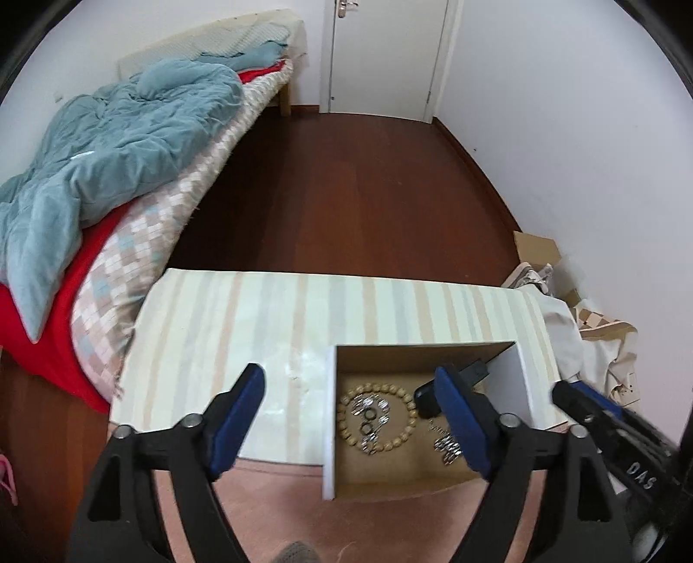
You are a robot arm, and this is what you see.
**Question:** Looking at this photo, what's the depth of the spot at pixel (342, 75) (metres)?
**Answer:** Maybe 1.50 m.

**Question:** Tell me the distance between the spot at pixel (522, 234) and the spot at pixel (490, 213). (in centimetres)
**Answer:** I get 52 cm.

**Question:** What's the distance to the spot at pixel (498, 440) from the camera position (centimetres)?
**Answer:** The spot at pixel (498, 440) sits about 6 cm away.

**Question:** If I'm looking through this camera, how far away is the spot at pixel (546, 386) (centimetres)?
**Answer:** 26 cm, roughly.

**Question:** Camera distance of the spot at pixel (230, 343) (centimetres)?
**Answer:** It's about 27 cm away.

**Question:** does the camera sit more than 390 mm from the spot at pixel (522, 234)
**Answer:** Yes

